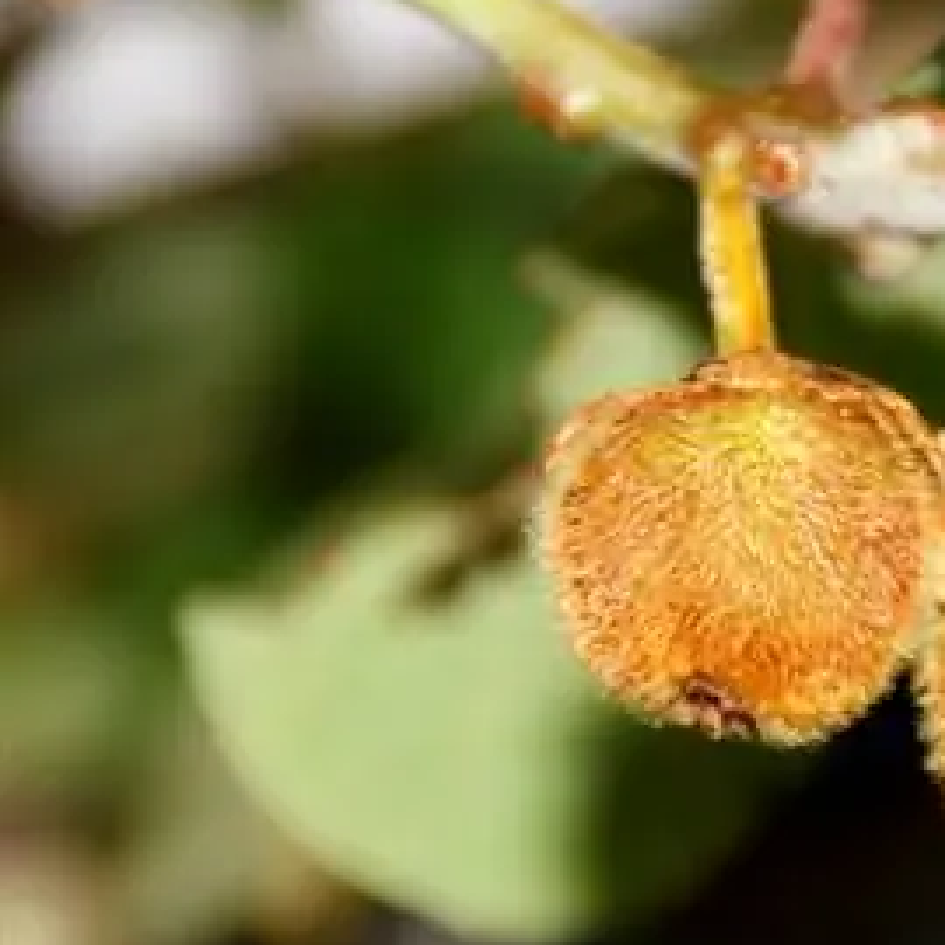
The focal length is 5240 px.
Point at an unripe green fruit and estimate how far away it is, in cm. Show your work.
Pixel: (747, 544)
Opposite edges: (544, 561), (939, 526)
Apparent size = sqrt((939 - 544)**2 + (561 - 526)**2) = 397 px
True size ~ 1.9 cm
Depth = focal length * true size / apparent size = 5240 * 1.9 / 397 = 25.1 cm
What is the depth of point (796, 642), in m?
0.254
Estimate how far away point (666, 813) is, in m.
0.374
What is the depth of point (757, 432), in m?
0.254
